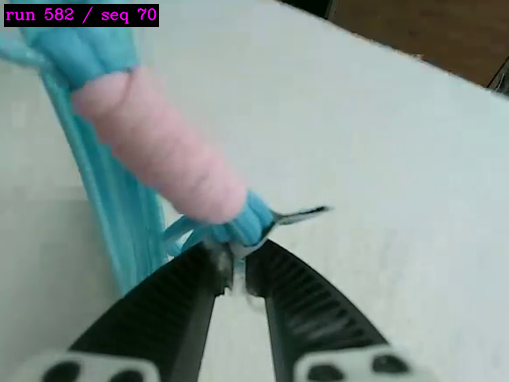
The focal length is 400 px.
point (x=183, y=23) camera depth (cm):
44.8
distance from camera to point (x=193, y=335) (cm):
9.8
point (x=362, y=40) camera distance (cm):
46.8
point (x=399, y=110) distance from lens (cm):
39.6
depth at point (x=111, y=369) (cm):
7.5
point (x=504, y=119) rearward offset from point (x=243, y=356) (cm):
16.7
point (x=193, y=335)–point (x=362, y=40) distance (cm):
45.1
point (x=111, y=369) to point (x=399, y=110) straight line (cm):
38.2
